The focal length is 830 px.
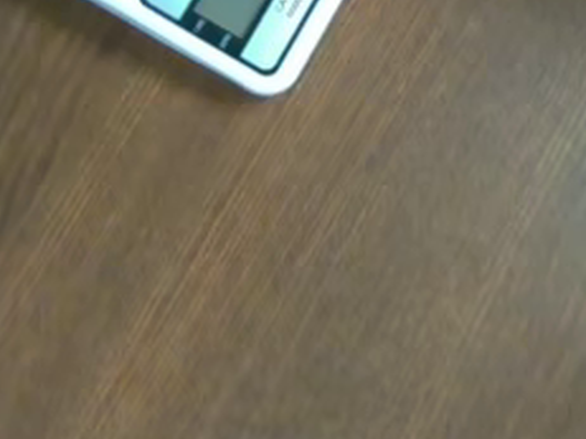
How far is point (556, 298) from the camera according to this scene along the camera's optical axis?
308mm

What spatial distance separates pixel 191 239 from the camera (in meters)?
0.309

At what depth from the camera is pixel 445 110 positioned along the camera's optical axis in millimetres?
312

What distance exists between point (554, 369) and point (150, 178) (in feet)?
0.546

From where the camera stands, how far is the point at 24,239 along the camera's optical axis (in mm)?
309

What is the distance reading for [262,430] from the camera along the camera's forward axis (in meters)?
0.306

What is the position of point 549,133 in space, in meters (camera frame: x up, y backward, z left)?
(0.034, -0.311, -0.100)

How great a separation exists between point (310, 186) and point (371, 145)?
0.091ft

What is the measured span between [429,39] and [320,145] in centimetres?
6.0

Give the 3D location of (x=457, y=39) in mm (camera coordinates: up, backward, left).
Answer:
(70, -313, -65)

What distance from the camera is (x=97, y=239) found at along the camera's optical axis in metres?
0.309

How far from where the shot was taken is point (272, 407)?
1.004 ft

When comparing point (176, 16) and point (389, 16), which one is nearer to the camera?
point (176, 16)

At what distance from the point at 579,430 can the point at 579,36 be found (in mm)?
151

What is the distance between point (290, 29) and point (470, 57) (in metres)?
0.072

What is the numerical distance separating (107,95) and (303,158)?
7.6 cm

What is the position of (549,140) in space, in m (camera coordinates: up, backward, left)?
(0.031, -0.311, -0.100)

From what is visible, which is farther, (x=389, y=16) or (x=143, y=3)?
(x=389, y=16)

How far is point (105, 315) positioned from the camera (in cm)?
30.8

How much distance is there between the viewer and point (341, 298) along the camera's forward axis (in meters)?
0.308
